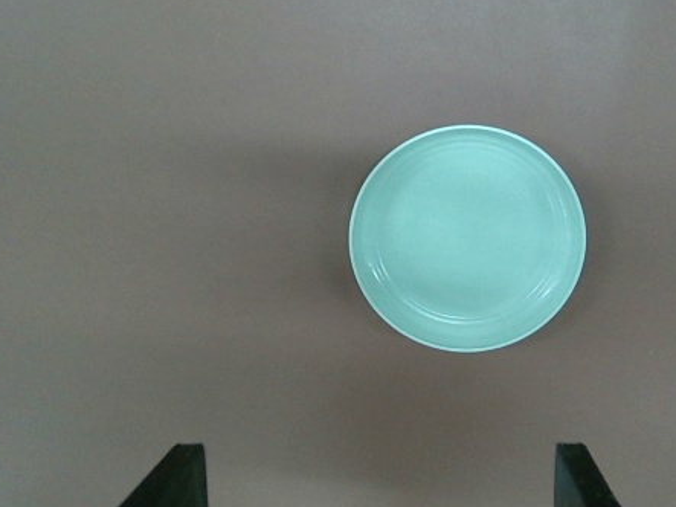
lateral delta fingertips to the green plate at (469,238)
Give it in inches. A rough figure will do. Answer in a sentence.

The horizontal offset in the image from the tool tip to the green plate at (469,238) is 2 inches right.

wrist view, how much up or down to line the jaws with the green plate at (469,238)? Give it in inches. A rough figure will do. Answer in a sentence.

In the wrist camera image, the vertical offset of the green plate at (469,238) from the gripper's pointing line is 1 inch up.

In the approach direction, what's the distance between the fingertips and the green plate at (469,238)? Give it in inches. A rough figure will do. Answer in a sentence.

Along the tool axis, the green plate at (469,238) sits beyond the tool tip by 14 inches.

